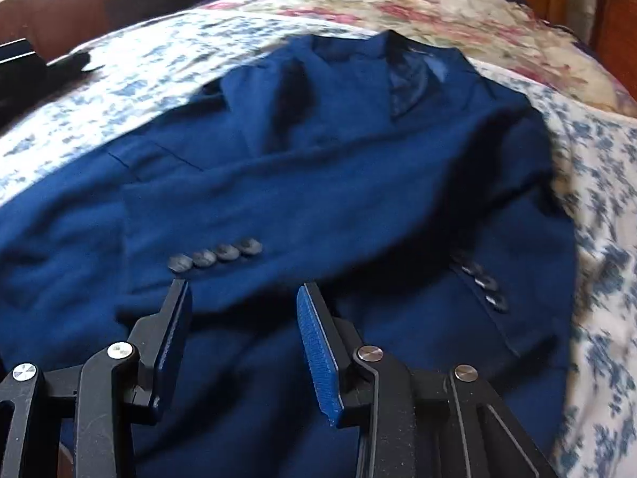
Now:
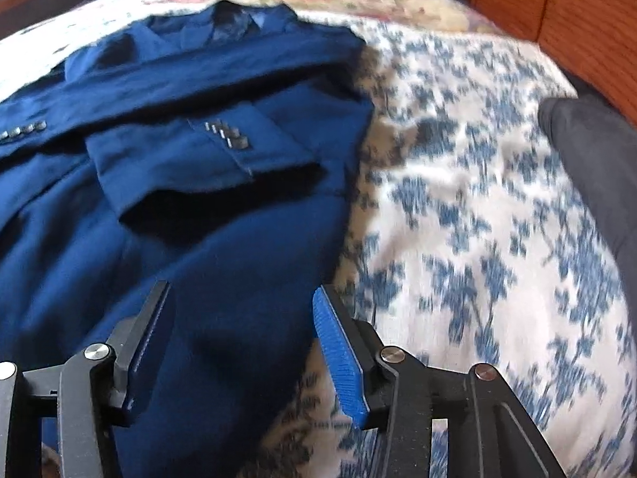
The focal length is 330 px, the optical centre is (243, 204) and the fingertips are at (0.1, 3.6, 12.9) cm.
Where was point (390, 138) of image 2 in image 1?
[582, 273]
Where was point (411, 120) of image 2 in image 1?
[596, 246]
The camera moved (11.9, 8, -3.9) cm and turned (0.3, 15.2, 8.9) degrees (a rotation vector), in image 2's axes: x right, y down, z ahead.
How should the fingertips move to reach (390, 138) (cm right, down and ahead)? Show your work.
In image 1: (582, 273)
Lens distortion: too large to triangulate
Depth ≈ 28.4 cm
Right of the camera ≈ 13.8 cm
Down from the camera ≈ -6.1 cm
Offset = (right, down, depth) − fingertips = (13.8, -6.1, 28.4) − (0.1, 3.6, 12.9) = (13.7, -9.7, 15.5) cm
Is that point where the fingertips would close? no
